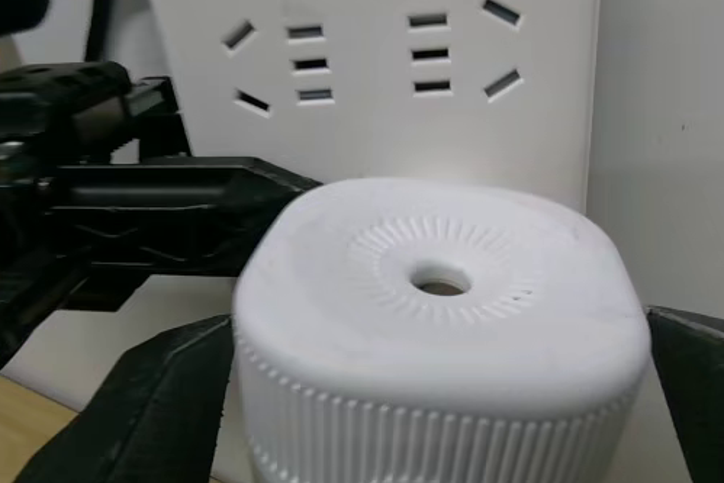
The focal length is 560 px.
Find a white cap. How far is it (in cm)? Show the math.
Pixel: (433, 431)
Endpoints: (238, 365), (628, 408)
Size in pixels = √((628 - 238)² + (408 - 365)²) = 392 px
True size ≈ 5.0 cm
Distance = focal length · true size / size in pixels = 560 · 5.0 / 392 = 7.1 cm
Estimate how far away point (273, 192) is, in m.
0.12
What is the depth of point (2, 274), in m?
0.12
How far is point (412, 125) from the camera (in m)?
0.12
